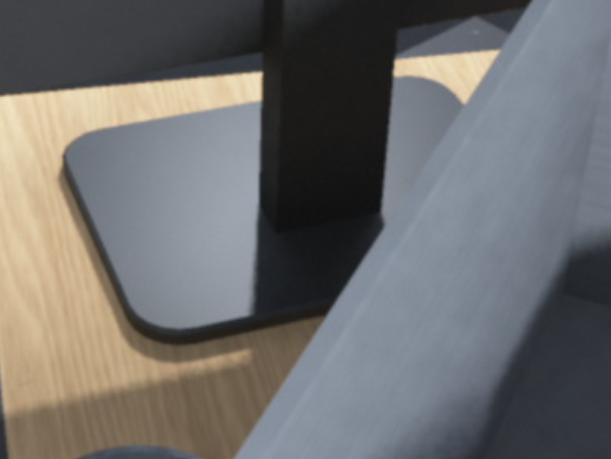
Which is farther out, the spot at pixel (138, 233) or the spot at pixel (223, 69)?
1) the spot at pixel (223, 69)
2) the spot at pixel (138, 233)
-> 1
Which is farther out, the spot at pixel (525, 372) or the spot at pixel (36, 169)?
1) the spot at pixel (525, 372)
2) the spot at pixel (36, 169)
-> 2
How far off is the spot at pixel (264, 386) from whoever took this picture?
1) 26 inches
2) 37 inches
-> 1
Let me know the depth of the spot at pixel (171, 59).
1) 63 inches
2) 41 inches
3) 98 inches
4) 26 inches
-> 4
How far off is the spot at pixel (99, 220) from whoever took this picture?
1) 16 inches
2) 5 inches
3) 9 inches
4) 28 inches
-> 4
